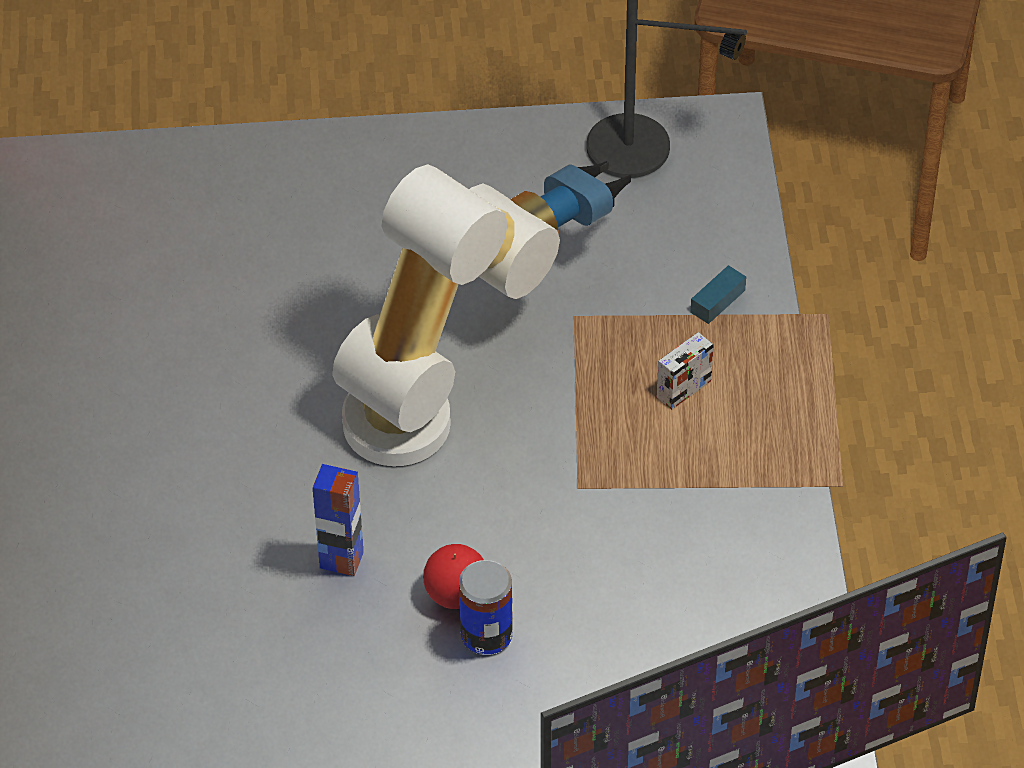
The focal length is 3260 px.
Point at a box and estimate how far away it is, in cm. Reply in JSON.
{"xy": [338, 519], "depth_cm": 412.7}
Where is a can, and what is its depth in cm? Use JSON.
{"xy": [486, 607], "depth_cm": 405.2}
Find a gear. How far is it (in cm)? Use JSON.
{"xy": [732, 45], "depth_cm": 439.2}
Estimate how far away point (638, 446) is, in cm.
434.5
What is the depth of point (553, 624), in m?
4.17
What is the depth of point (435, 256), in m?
4.13
